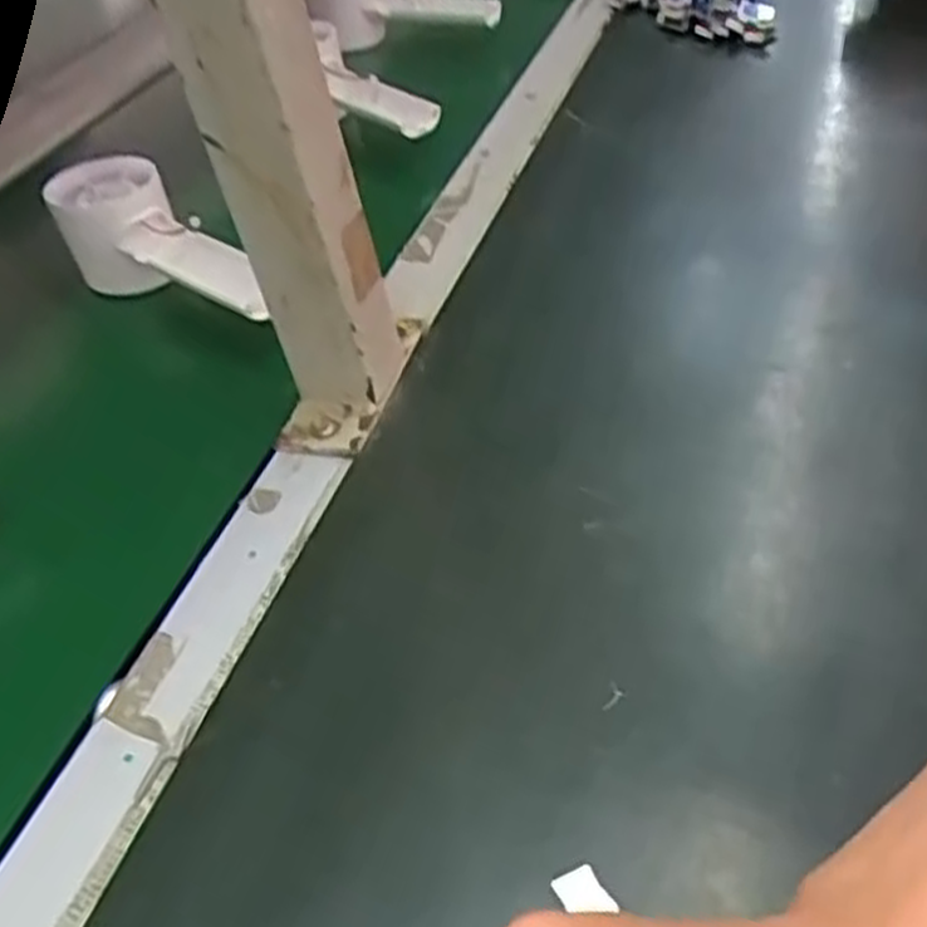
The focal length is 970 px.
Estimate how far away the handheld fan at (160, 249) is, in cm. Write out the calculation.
Endpoints: (91, 158), (257, 321)
Physical span: about 12.1 cm
Span in the image = sqrt((257 - 91)^2 + (321 - 158)^2) = 233 px
Depth = focal length * physical span / span in the image = 970 * 12.1 / 233 = 50.4 cm
